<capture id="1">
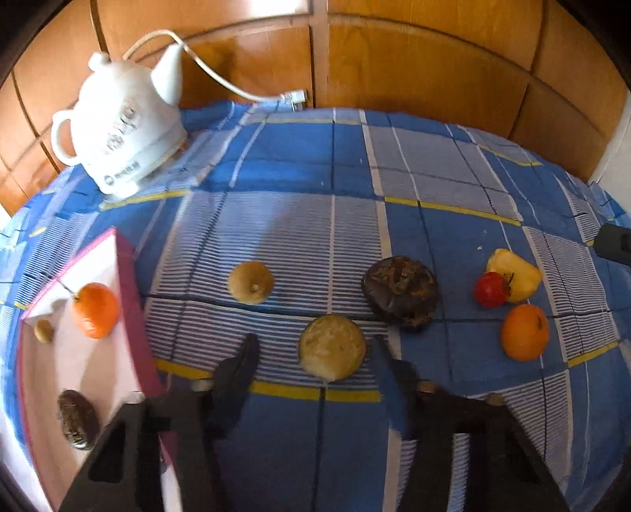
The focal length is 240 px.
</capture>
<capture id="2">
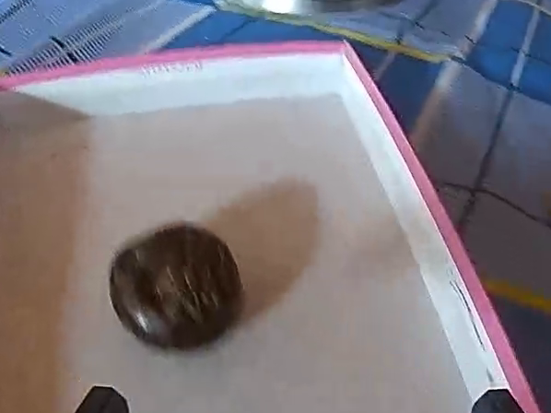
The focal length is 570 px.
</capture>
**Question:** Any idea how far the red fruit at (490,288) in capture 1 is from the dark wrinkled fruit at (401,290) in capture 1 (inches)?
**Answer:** 2.8 inches

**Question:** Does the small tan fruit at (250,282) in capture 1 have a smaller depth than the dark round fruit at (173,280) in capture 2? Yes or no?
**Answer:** yes

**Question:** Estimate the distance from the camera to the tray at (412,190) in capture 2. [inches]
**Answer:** 8.3 inches

